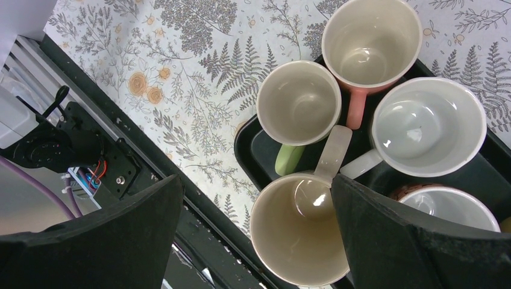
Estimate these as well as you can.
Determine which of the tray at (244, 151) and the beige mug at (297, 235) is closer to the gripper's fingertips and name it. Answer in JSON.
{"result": "beige mug"}
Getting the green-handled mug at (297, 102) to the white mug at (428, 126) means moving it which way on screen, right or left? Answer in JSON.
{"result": "right"}
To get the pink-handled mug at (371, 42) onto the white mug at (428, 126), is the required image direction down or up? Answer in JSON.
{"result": "down"}
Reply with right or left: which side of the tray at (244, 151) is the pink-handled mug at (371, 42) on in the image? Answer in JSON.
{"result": "right"}
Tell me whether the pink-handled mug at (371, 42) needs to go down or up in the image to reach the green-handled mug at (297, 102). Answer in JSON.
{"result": "down"}
